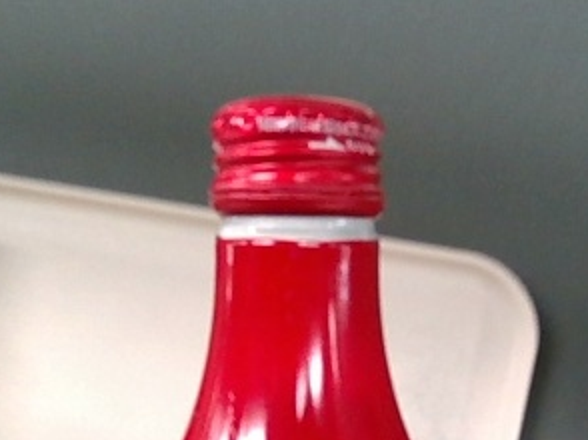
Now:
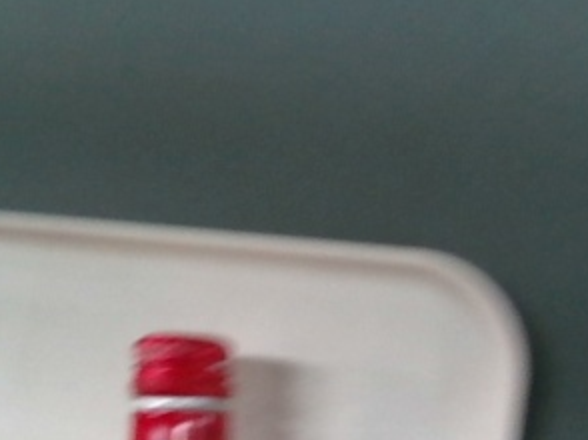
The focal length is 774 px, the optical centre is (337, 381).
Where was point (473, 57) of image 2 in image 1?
[518, 112]
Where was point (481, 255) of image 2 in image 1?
[514, 258]
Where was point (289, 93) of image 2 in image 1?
hidden
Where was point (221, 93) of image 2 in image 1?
hidden
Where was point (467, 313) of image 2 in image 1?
[501, 299]
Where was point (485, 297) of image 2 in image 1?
[515, 288]
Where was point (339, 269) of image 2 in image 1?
[409, 260]
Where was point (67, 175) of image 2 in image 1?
[205, 173]
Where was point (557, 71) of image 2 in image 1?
[578, 128]
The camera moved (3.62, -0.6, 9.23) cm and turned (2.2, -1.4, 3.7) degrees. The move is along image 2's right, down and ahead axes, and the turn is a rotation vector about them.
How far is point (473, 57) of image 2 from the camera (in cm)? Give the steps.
Same point in image 1: (518, 112)
Lens distortion: small
Without the rotation = (518, 112) rotated by (-2.2, 1.4, -3.7) degrees = (519, 132)
Disparity in y = 132 - 57 = 75 px
Pixels from centre = 132 - 381 = -249 px
Depth = (focal length * move down - pixels from centre * move ahead) / disparity = (774 * (-0.6) - (-249) * 9.23) / 75 = (-464.4 - (-2298.27)) / 75 = 1833.87 / 75 = 24.5 cm
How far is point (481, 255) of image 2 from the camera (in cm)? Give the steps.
Same point in image 1: (514, 258)
Lens distortion: small
Without the rotation = (514, 258) rotated by (-2.2, 1.4, -3.7) degrees = (526, 276)
Disparity in x = 526 - 481 = 45 px
Pixels from centre = 526 - 337 = 189 px
Depth = (focal length * move right - pixels from centre * move ahead) / disparity = (774 * 3.62 - 189 * 9.23) / 45 = (2801.88 - 1744.47) / 45 = 1057.41 / 45 = 23.5 cm
